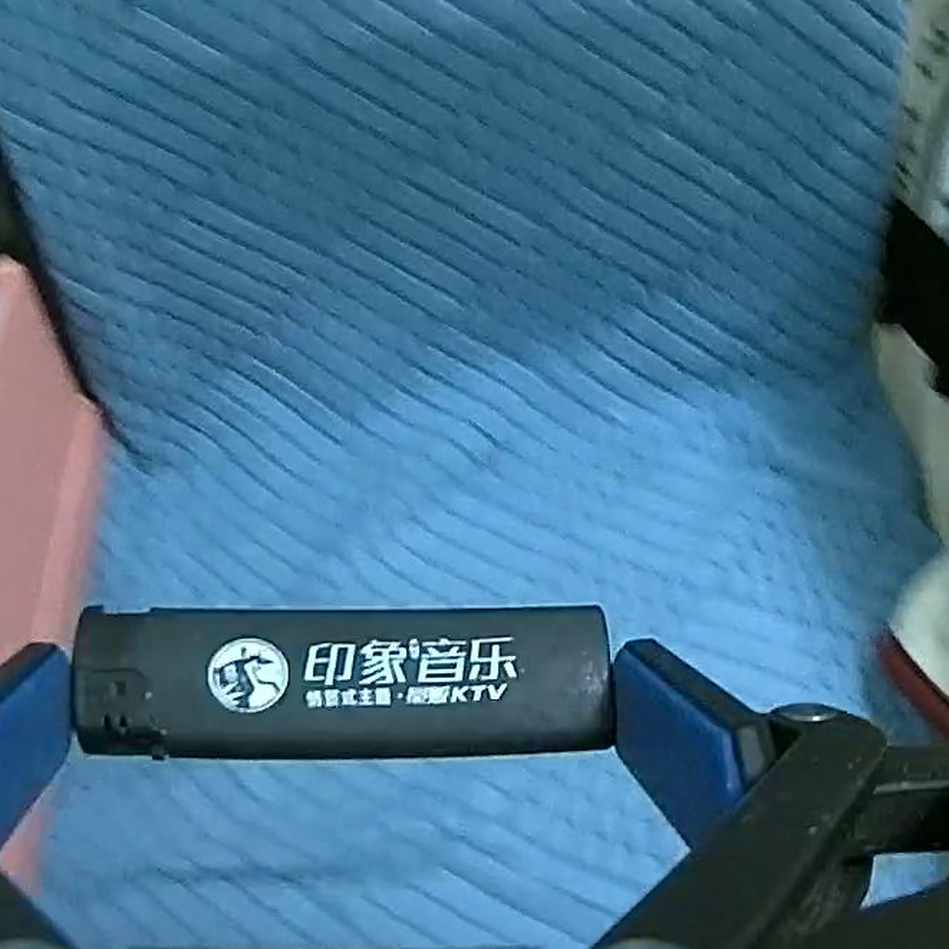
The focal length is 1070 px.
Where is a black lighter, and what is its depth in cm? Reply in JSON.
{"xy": [342, 676], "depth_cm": 13.8}
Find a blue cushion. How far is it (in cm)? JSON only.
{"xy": [394, 94], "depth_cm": 38.0}
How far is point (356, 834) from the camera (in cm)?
35.3
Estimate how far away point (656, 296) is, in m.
0.430
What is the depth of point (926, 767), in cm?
8.6
